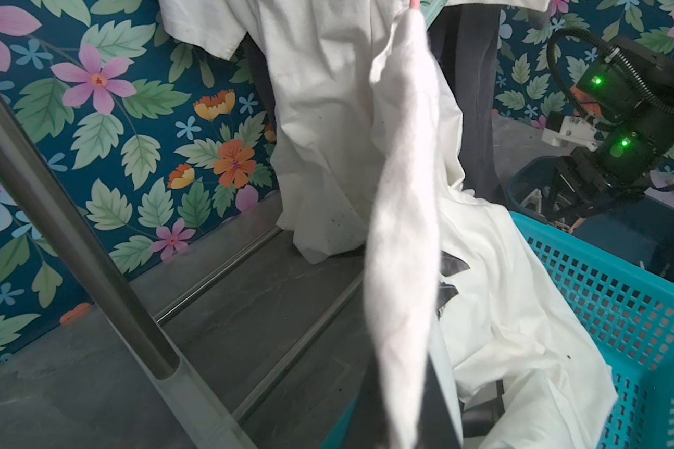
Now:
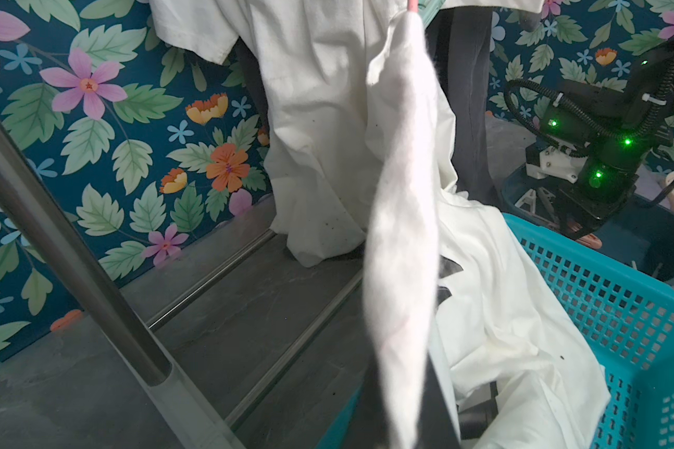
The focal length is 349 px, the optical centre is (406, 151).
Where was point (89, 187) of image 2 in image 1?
[98, 182]
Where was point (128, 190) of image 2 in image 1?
[136, 185]
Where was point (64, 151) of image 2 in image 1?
[74, 146]
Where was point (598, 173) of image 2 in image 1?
moved
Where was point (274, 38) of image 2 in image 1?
[282, 34]
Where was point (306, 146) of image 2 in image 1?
[312, 143]
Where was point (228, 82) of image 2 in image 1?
[236, 78]
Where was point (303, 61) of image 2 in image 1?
[310, 57]
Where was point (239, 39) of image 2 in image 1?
[247, 35]
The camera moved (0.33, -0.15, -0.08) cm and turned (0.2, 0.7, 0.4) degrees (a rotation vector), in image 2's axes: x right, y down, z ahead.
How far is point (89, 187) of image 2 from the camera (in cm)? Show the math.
In image 1: (98, 182)
Lens distortion: small
With the camera's turn undone = (98, 182) rotated by (-0.2, -0.7, -0.4) degrees = (90, 186)
Shift in x = 90 - 89 = 1 px, too small to triangulate
Estimated depth ~ 42.8 cm
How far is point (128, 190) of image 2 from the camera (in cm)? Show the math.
In image 1: (136, 185)
Lens distortion: small
With the camera's turn undone = (136, 185) rotated by (-0.2, -0.7, -0.4) degrees = (129, 188)
Shift in y = 188 - 190 = -2 px, too small to triangulate
Estimated depth ~ 46.2 cm
